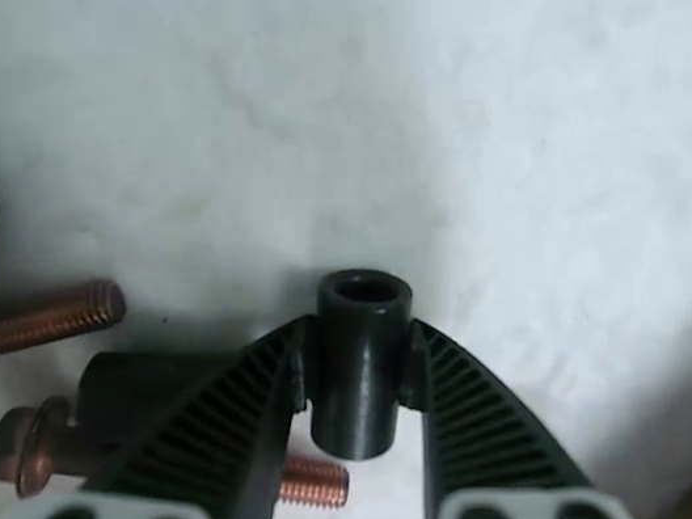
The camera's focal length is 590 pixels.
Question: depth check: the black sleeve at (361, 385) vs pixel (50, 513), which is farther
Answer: the black sleeve at (361, 385)

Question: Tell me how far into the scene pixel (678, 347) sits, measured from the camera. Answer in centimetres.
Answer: roughly 11.7 centimetres

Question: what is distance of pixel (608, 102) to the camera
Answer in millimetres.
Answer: roughly 97 millimetres

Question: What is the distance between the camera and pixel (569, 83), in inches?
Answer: roughly 3.8 inches

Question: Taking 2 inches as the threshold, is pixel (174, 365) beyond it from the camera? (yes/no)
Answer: yes

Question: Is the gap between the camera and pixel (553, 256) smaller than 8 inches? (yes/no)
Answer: yes

